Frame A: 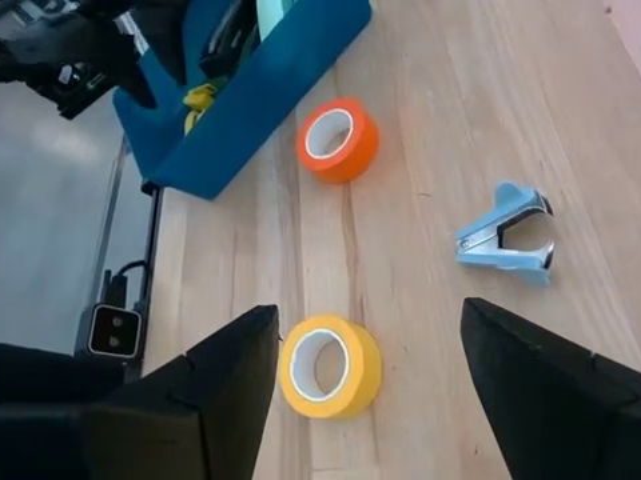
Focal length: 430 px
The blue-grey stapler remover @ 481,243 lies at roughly two hundred thirty-nine millimetres from the camera.
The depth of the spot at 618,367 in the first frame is sixty-eight millimetres.
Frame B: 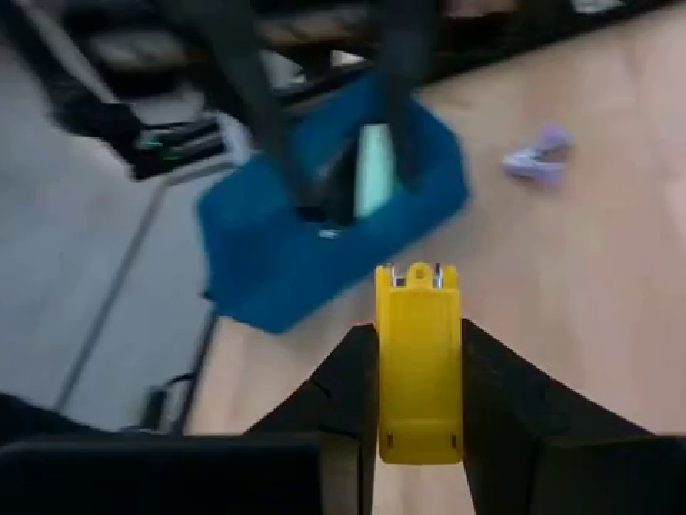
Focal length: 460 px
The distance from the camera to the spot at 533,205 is three hundred eighty-two millimetres.
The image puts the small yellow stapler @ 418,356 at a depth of eighty-nine millimetres.
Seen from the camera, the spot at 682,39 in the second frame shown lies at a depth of three hundred ninety-six millimetres.
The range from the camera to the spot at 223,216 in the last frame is five hundred thirty-two millimetres.
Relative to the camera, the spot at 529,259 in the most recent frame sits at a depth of three hundred fifty-eight millimetres.
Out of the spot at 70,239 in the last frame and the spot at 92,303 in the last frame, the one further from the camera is the spot at 70,239 in the last frame.
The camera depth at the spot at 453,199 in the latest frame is four hundred two millimetres.
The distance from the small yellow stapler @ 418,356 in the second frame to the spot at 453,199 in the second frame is three hundred thirty-two millimetres.
